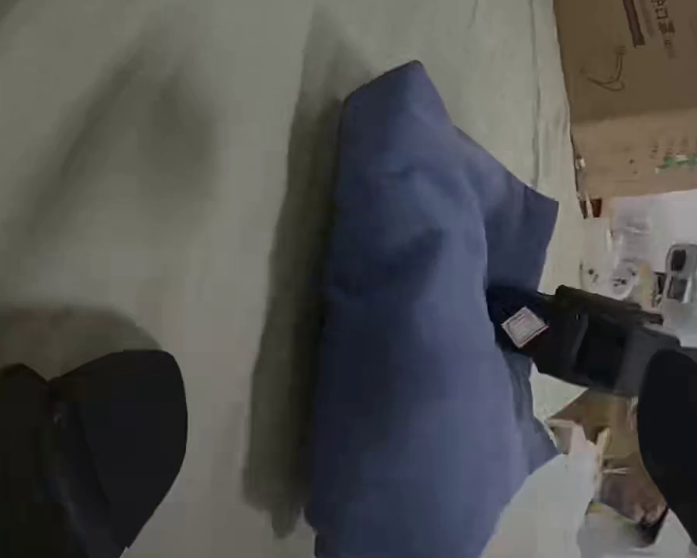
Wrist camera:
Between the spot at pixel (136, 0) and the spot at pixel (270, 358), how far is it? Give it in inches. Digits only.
4.3
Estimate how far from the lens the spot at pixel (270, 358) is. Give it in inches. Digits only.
5.5
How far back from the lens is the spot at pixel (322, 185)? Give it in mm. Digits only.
157
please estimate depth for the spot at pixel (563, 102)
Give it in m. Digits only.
0.777
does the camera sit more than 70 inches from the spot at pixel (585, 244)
No
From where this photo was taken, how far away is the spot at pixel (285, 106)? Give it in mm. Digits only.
138
